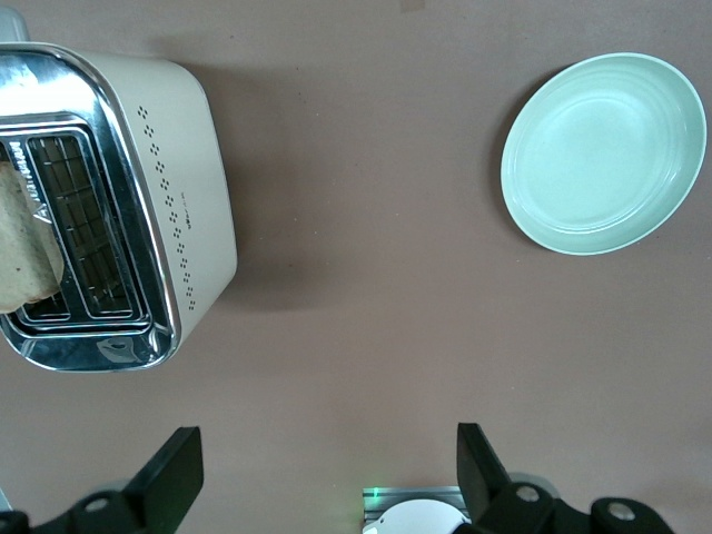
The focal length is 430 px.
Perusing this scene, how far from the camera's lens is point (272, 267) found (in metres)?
0.518

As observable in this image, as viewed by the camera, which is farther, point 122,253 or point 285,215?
point 285,215

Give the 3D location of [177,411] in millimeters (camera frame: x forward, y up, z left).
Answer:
(614, -200, 261)

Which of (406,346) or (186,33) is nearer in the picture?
(186,33)

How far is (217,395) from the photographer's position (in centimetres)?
60.0

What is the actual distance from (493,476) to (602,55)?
1.469ft

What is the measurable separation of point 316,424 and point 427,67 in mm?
478

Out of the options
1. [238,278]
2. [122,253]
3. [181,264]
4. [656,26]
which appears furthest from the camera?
[238,278]

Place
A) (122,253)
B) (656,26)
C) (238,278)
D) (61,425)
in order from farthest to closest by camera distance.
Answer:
(61,425)
(238,278)
(656,26)
(122,253)

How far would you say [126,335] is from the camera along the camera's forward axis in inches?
13.75

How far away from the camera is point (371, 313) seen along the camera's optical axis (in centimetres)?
53.8

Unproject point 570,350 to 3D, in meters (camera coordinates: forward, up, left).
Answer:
(0.548, -0.102, -0.269)

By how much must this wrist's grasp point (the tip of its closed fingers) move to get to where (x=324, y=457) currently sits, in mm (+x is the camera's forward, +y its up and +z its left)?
(474, -215, 42)

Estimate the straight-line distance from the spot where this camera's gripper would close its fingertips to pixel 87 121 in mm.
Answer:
263

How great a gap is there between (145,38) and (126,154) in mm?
207

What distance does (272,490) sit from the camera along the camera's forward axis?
671mm

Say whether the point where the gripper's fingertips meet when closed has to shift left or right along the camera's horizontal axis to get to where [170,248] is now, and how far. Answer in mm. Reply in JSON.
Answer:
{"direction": "left", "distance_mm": 139}

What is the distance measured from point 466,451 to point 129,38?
48.7 cm

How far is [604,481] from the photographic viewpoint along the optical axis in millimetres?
635

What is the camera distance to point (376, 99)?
17.29 inches

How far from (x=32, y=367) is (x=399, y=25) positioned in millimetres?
643

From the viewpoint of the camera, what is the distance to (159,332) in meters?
0.350

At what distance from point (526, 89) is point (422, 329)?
295 millimetres

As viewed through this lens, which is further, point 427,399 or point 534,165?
point 427,399

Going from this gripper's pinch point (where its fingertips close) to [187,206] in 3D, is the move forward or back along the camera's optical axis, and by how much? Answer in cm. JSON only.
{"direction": "forward", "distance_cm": 20.4}

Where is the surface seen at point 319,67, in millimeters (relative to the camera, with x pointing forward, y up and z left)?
(429, 204, 40)

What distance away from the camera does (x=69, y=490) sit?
68.7 cm
